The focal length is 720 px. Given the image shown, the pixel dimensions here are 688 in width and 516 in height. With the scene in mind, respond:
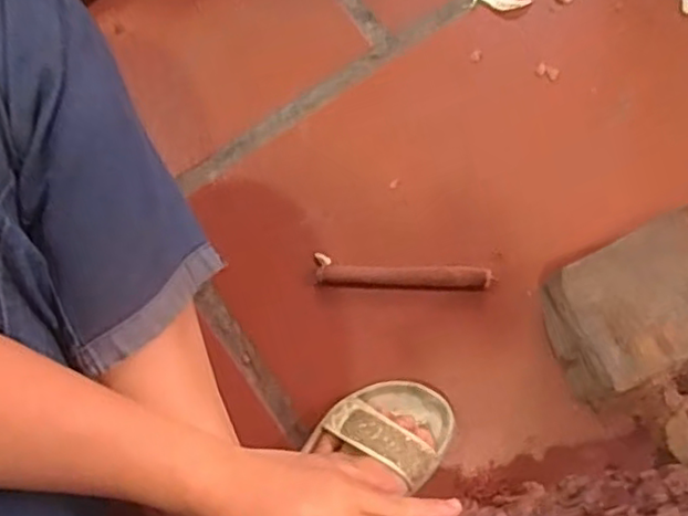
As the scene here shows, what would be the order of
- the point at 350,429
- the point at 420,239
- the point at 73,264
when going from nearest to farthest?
the point at 73,264 → the point at 350,429 → the point at 420,239

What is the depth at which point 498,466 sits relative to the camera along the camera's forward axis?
562 millimetres

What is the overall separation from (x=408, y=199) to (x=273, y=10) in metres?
0.203

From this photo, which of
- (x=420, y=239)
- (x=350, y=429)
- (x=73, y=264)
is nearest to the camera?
(x=73, y=264)

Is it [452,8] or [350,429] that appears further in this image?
[452,8]

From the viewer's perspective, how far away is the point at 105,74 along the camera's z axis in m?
0.435

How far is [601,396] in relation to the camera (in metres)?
0.506

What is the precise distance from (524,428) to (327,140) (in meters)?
0.298

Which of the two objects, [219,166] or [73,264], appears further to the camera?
[219,166]

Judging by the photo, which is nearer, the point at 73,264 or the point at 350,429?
the point at 73,264

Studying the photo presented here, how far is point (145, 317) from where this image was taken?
423 millimetres

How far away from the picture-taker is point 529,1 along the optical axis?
0.664 m

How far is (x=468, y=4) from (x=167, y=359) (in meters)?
0.428

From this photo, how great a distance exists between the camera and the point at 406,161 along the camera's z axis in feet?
2.094

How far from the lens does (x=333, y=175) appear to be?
0.639 m

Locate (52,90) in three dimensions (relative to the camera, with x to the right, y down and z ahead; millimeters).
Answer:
(-147, -84, 397)

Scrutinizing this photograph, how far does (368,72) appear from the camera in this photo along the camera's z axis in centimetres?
66.1

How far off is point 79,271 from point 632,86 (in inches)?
18.97

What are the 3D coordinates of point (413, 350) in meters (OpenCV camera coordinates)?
(0.060, 0.079, 0.597)

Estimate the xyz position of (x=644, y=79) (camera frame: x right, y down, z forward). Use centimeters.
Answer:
(26.8, -15.7, 63.2)

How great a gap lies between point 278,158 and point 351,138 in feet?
0.216

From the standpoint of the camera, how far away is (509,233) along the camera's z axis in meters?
0.610

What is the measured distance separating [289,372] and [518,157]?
27.1 cm
